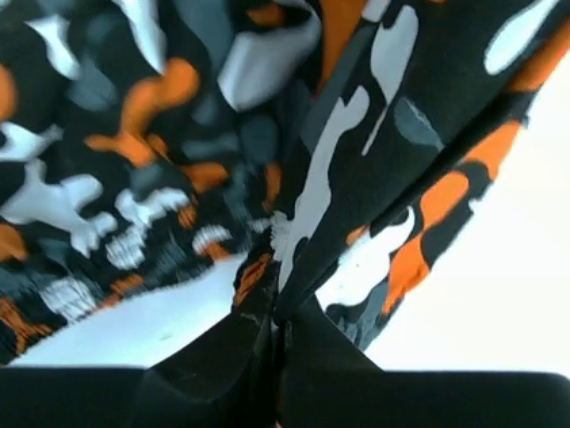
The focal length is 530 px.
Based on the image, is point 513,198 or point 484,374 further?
point 513,198

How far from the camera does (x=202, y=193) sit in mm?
217

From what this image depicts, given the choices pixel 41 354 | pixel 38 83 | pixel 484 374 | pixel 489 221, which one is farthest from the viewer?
pixel 489 221

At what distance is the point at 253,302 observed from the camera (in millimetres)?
113

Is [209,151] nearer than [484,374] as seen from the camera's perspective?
No

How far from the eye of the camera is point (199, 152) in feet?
0.692

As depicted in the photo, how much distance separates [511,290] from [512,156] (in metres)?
0.100

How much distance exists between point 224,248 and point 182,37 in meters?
0.087

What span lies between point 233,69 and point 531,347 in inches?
12.50

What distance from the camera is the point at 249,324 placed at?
9.9 cm

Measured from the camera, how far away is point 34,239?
0.203m

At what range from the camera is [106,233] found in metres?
0.210

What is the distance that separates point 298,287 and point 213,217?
4.40 inches

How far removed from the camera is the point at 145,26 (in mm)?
190

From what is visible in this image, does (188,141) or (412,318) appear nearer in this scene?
(188,141)

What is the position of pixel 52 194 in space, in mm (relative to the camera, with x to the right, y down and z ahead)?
(-86, -7, 200)

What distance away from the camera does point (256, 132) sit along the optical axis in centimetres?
21.3

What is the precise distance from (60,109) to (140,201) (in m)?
0.044

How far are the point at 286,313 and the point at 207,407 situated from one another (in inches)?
2.48

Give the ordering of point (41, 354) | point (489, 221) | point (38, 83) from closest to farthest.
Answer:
point (38, 83), point (41, 354), point (489, 221)

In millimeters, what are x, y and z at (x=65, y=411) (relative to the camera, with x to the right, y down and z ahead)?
(-13, 12, 33)

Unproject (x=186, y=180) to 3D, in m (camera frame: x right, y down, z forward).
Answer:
(-0.039, -0.013, 0.213)

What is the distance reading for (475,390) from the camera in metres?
0.033
